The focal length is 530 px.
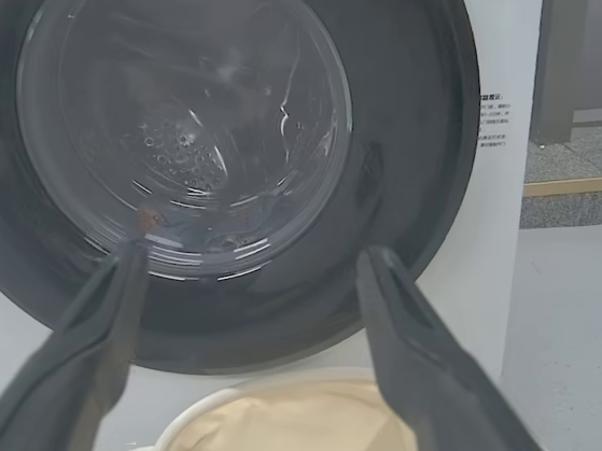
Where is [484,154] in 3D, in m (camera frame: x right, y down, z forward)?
(0.164, -0.064, 0.475)

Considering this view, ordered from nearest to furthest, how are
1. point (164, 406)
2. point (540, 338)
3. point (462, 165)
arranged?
point (462, 165) < point (164, 406) < point (540, 338)

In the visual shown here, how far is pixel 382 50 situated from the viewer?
1.324 ft

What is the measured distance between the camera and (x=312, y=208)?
503 millimetres

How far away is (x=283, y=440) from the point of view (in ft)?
1.885

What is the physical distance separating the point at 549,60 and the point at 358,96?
3.770ft

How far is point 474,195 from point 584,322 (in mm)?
602

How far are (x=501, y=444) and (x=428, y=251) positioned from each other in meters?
0.420

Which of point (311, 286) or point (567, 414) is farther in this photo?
point (567, 414)

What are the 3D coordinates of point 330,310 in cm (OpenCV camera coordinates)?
(2.7, 8.0, 50.1)

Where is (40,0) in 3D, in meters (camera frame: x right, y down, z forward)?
(-0.223, -0.193, 0.424)

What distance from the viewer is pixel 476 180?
0.487 m

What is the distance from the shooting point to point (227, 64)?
1.498 ft

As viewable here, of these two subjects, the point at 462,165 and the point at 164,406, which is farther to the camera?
the point at 164,406

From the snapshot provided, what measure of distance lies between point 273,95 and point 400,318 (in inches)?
15.75

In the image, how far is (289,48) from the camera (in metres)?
0.436

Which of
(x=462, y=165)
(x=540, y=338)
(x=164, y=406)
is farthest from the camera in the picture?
(x=540, y=338)

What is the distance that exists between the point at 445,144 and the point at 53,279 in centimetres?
38.0

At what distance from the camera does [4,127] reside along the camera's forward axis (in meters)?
0.469

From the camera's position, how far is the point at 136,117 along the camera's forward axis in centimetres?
49.5

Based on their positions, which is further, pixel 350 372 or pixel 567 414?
pixel 567 414

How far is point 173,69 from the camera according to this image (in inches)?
18.36

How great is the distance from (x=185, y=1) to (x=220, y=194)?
0.189 m
